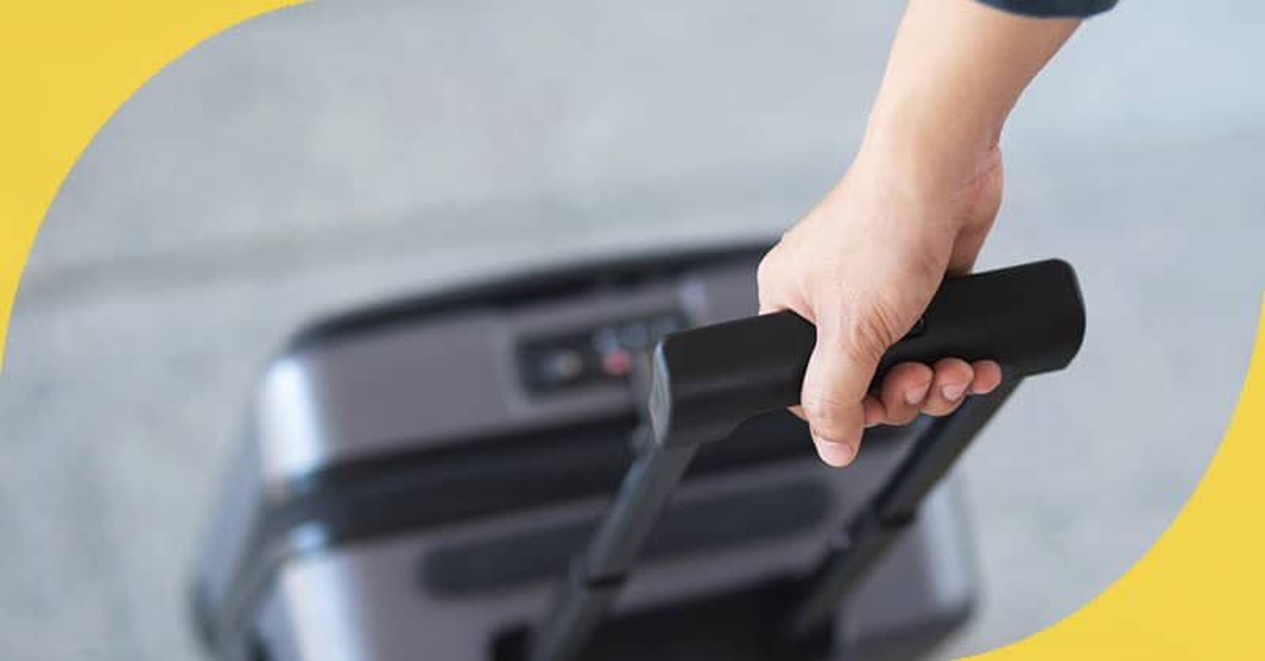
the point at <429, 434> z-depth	113.5 centimeters
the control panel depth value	116.3 centimeters
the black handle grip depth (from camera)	81.3 centimeters
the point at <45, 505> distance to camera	155.0 centimeters
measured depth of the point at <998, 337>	82.3 centimeters
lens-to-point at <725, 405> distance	80.6 centimeters
